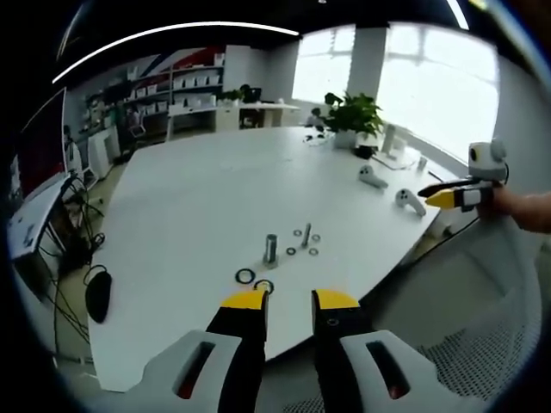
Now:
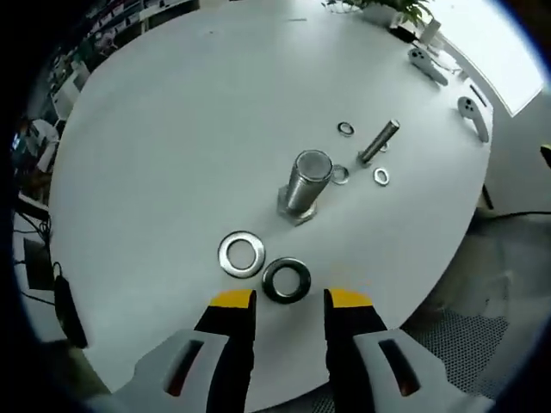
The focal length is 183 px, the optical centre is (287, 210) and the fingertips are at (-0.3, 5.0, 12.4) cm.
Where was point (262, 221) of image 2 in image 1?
[255, 266]
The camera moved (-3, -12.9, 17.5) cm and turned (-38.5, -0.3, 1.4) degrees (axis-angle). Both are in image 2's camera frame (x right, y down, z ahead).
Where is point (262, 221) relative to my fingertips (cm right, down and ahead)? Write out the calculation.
Match in image 1: (255, 266)
Lens distortion: small
Corrected for the turn = (255, 266) rotated by (38.5, 0.3, -1.4) degrees = (255, 139)
Disparity in y = 139 − 221 = -82 px
Pixels from centre = 139 − 210 = -71 px
Depth = (focal length × move down − pixels from centre × move ahead) / disparity = (183 × (-12.9) − (-71) × 17.5) / (-82) = (-2360.7 − (-1242.5)) / (-82) = -1118.2 / (-82) = 13.6 cm
Right of the camera = (x − centre x) × depth / focal length = (262 − 287) × 13.6 / 183 = -1.9 cm
Down from the camera = (y − centre y) × depth / focal length = (221 − 210) × 13.6 / 183 = 0.8 cm
Offset = (right, down, depth) − fingertips = (-1.9, 0.8, 13.6) − (-0.3, 5.0, 12.4) = (-1.6, -4.2, 1.2) cm
Between the fingers? no
